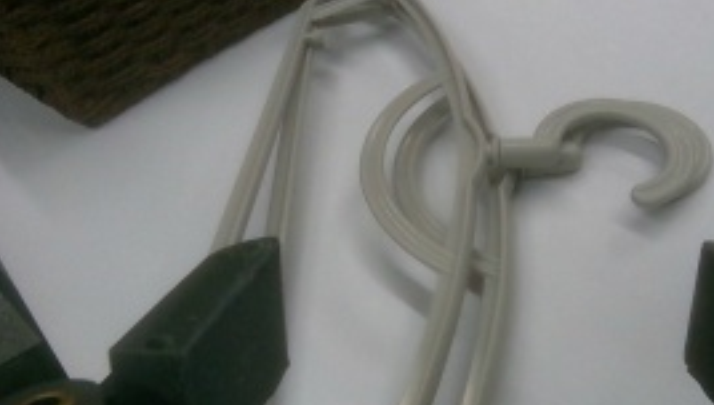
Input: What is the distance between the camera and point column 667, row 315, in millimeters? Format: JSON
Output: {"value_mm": 185}
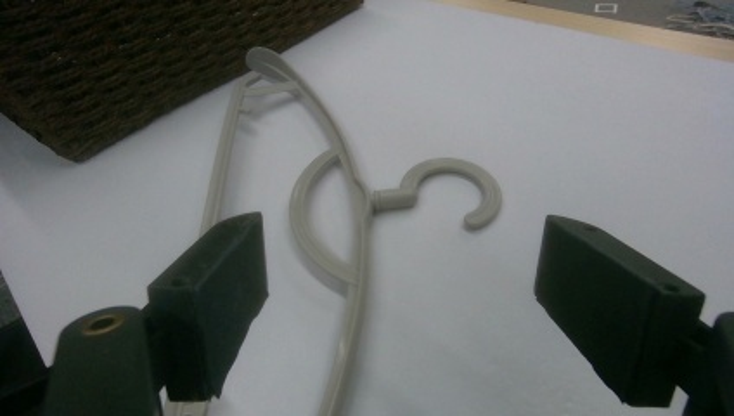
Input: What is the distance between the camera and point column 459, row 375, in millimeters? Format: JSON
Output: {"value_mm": 175}
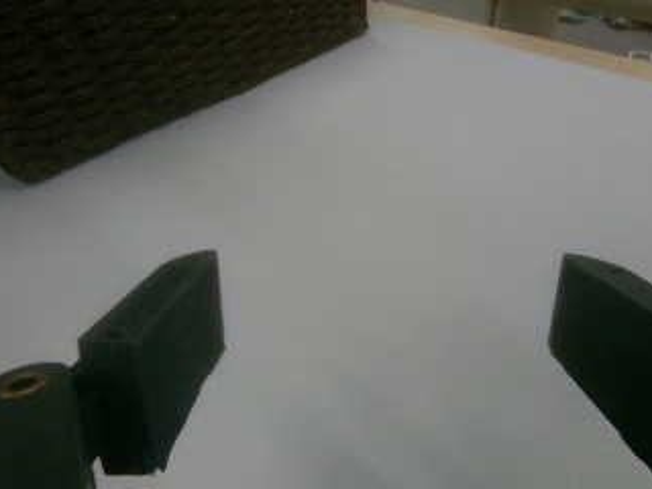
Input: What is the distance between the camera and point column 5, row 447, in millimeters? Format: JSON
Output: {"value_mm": 52}
